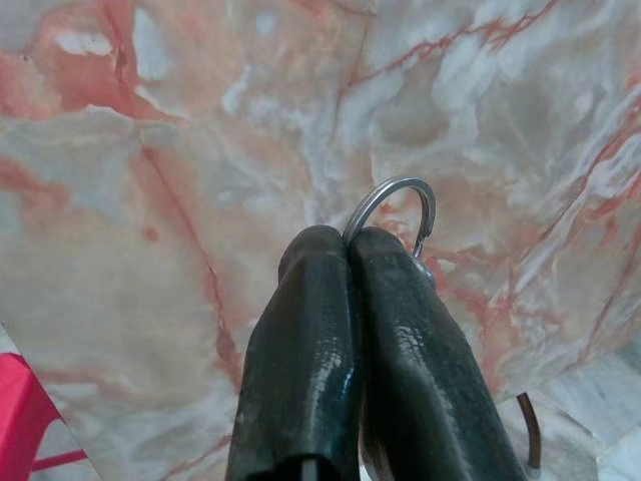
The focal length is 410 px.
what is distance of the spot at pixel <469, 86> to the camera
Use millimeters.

311 millimeters.

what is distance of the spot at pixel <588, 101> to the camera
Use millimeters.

373 millimeters.

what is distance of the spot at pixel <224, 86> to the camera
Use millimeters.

242 millimeters.

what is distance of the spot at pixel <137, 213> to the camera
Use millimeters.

261 millimeters.

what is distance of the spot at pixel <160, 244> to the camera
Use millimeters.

277 millimeters.

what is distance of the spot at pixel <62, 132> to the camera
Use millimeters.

221 millimeters.

